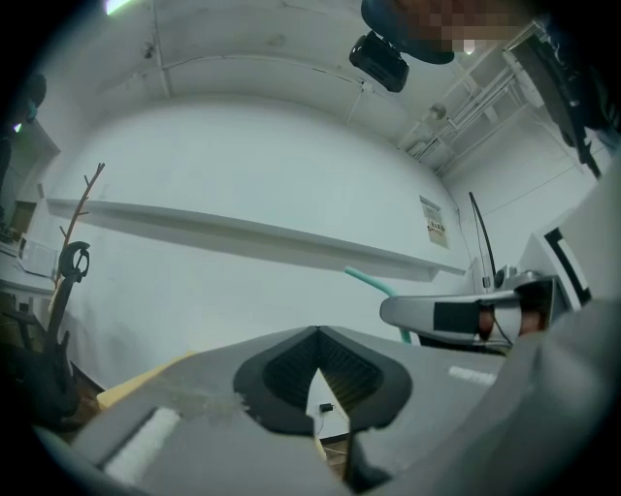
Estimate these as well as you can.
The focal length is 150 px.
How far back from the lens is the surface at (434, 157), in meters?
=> Around 1.540 meters
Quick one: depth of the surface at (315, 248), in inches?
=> Around 37.2 inches
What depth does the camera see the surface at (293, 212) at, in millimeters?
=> Around 801 millimeters
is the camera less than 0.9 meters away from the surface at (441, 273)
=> No
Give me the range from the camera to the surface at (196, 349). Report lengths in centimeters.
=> Around 57.8 centimeters
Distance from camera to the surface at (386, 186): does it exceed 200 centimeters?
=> No
